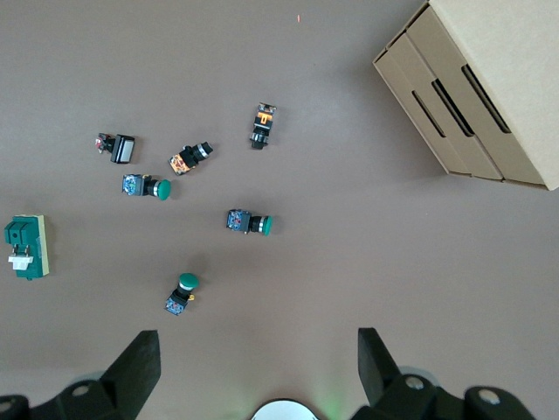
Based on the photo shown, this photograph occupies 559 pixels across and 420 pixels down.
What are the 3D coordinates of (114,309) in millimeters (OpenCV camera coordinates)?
(-339, 199, 683)

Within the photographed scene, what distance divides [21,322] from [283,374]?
555mm

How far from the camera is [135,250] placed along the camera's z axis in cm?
65.8

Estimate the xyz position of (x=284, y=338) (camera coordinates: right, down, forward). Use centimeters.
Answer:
(0.5, 25.6, 68.3)

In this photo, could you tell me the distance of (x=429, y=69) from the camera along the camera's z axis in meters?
0.42

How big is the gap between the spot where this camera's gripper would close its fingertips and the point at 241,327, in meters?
0.55

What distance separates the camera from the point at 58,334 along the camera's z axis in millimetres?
698

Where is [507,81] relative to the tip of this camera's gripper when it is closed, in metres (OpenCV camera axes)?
(0.245, -0.193, 0.182)

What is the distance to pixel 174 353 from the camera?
0.70 m

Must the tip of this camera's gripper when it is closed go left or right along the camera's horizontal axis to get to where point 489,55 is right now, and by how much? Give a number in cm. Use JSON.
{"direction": "right", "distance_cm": 22.3}

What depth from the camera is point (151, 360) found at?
140 mm

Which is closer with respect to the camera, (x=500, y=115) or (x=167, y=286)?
(x=500, y=115)

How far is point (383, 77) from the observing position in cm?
58.0

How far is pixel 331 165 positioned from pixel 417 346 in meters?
0.40

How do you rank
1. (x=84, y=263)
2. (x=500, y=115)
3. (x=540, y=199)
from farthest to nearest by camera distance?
1. (x=84, y=263)
2. (x=540, y=199)
3. (x=500, y=115)

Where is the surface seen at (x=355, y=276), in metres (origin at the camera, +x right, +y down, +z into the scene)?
(0.144, 0.127, 0.654)

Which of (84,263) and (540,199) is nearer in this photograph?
(540,199)

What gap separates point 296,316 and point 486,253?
1.260 feet

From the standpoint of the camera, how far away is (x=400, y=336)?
67.3 centimetres

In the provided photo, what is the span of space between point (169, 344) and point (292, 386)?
26.8 centimetres

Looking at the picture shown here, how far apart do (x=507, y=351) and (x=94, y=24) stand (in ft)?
3.25

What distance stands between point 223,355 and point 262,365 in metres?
0.08

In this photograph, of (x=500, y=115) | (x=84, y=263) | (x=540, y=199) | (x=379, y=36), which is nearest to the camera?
(x=500, y=115)

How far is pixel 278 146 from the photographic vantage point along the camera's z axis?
2.010ft

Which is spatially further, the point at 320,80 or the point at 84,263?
the point at 84,263

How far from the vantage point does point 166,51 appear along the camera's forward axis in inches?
23.17

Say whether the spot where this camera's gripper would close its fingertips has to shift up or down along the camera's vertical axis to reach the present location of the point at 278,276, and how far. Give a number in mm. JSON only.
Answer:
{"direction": "down", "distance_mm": 68}
